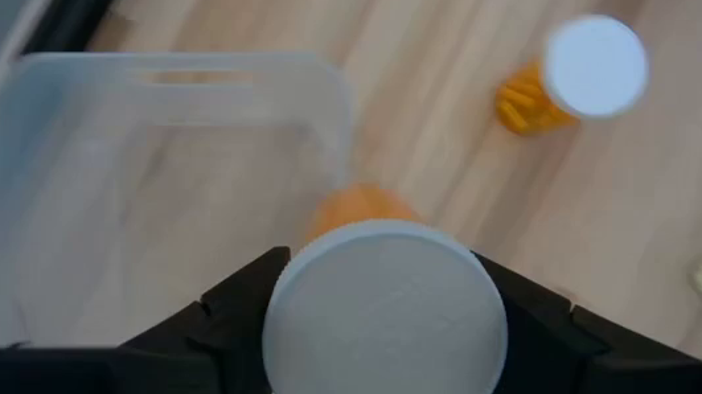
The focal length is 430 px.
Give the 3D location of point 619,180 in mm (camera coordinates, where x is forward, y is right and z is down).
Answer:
(255, 158, -10)

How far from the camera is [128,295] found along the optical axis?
0.231 meters

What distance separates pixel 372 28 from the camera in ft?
0.810

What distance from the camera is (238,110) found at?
239 mm

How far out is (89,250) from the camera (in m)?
0.230

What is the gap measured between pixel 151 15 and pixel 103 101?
0.055 m

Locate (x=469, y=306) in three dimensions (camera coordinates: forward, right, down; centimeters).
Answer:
(7.6, 2.1, 1.9)

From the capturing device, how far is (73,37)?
22.4 cm

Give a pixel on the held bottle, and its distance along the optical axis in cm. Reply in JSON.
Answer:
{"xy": [384, 320], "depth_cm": 7.5}

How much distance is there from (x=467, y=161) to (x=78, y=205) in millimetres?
219

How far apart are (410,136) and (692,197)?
0.569 ft

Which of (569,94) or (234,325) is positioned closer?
(234,325)

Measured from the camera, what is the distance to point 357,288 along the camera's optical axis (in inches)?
2.94

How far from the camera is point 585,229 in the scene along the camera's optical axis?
25.2 cm

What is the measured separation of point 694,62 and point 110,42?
343 mm

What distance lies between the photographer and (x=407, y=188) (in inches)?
9.63

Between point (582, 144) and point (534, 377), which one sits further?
point (582, 144)
